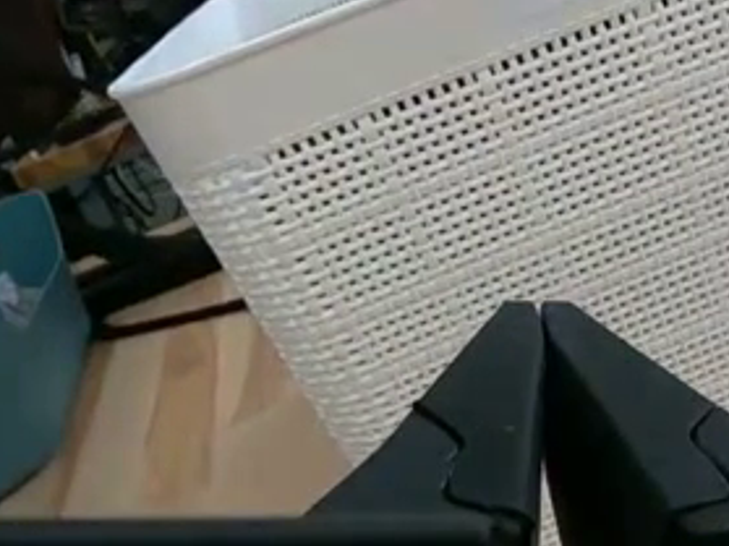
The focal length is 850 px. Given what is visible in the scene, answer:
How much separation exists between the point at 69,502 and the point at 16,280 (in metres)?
0.279

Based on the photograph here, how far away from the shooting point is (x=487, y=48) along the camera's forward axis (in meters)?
0.191

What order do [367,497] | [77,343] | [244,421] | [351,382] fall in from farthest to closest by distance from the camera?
[77,343], [244,421], [351,382], [367,497]

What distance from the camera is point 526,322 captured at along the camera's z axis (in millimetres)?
97

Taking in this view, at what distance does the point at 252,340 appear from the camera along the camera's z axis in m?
0.603

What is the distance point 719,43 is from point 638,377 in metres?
0.147

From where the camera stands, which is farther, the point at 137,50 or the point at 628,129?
the point at 137,50

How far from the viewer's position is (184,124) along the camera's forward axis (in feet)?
0.639

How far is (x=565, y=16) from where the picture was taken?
0.621ft

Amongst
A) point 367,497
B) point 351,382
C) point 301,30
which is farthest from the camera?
point 351,382

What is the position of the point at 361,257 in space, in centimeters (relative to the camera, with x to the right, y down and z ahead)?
(0.0, -0.4, 21.1)

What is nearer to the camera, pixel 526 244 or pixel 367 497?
pixel 367 497

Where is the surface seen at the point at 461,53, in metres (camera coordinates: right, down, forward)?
(0.022, -0.051, 0.191)

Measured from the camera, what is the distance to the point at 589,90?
0.647ft

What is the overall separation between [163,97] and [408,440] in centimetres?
14.0

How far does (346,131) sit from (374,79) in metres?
0.014

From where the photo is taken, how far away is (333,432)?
0.774ft

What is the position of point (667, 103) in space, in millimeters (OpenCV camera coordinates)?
(76, -42, 202)

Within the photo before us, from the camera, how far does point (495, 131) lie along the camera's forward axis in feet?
0.658

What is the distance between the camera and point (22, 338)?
547 mm

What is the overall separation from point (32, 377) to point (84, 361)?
12.1cm

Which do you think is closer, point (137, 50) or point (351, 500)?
point (351, 500)
